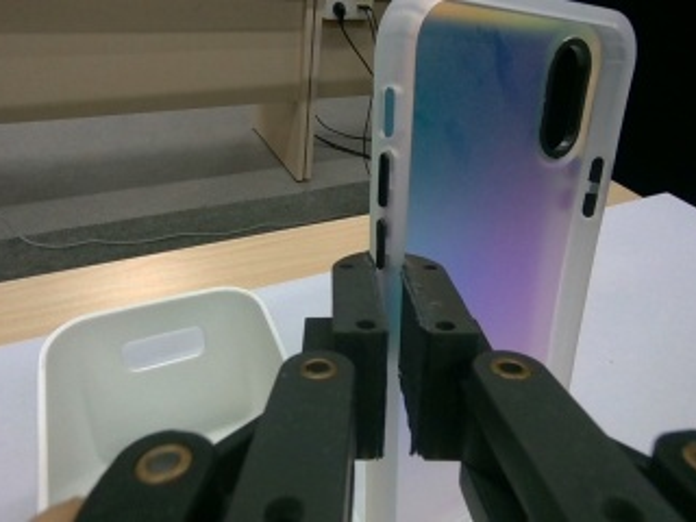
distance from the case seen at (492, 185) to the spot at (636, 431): 25.2cm
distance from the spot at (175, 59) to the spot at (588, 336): 144.7cm
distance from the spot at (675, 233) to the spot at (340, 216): 127.1cm
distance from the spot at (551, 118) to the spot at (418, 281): 8.4cm
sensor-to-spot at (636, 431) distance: 31.1cm
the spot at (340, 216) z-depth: 172.2cm
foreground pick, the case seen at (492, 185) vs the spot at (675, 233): The case seen at (492, 185)
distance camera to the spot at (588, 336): 37.8cm
